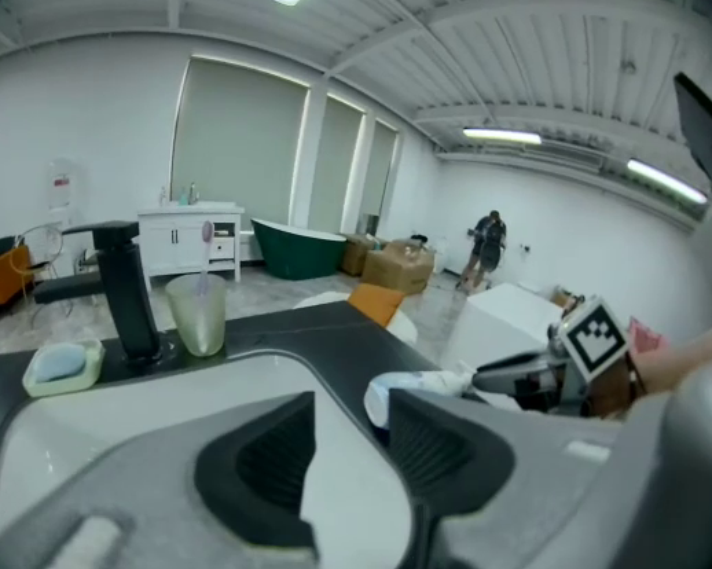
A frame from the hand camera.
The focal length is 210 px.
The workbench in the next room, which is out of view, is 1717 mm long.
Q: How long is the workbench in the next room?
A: 1717 mm
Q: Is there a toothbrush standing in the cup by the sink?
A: Yes, there is.
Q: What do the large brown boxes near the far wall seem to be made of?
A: They seem to be made of cardboard.
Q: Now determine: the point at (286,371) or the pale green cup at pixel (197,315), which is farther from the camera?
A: the point at (286,371)
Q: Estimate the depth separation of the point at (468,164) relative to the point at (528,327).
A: ~8.3 feet
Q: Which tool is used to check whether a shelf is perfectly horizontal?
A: A spirit level
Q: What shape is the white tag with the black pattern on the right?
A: The tag is square.
